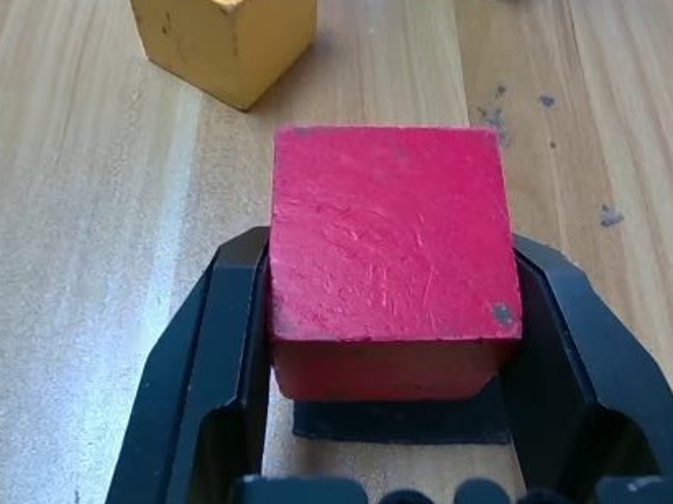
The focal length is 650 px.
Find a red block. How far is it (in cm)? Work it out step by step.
Pixel: (394, 306)
Edge pixels: (270, 263), (514, 263)
Apparent span = 514 - 270 = 244 px
Physical span ~ 4.0 cm
Distance from the camera = focal length * physical span / apparent span = 650 * 4.0 / 244 = 10.7 cm
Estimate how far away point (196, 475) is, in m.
0.07
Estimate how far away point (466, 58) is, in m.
0.20
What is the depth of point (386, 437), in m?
0.14
